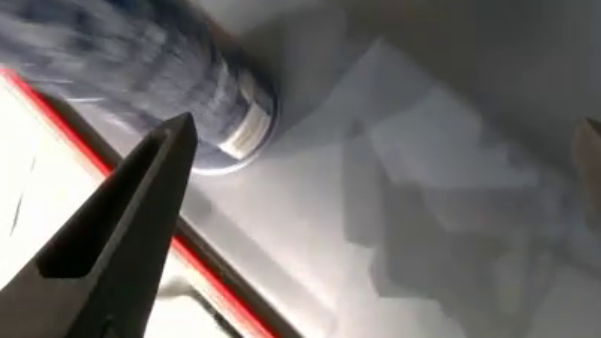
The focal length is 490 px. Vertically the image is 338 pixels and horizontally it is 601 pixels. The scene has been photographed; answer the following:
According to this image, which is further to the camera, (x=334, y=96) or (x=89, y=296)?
(x=334, y=96)

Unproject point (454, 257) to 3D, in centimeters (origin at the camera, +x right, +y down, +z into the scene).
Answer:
(8.0, 4.6, 24.9)

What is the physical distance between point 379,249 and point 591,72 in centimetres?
15.2

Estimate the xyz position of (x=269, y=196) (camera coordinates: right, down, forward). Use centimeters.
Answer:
(-1.6, 1.5, 26.9)

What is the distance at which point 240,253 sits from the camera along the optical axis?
26.7 cm

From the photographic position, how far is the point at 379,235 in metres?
0.257

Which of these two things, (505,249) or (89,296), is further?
(505,249)

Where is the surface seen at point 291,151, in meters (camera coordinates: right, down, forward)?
(-0.004, -0.010, 0.270)

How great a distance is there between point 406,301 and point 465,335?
0.034 m

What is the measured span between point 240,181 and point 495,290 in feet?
0.479

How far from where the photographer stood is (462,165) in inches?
10.05

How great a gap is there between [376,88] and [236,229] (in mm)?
109

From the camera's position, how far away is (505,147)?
25.3 cm

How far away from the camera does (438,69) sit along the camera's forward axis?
26.4 centimetres

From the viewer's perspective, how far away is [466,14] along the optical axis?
0.266m

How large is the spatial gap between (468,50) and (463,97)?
28 mm

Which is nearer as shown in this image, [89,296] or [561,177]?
[89,296]

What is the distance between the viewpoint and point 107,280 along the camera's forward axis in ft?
0.269

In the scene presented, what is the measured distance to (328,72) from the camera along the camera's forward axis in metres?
0.274

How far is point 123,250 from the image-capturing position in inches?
3.45

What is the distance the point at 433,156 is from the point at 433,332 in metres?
0.091
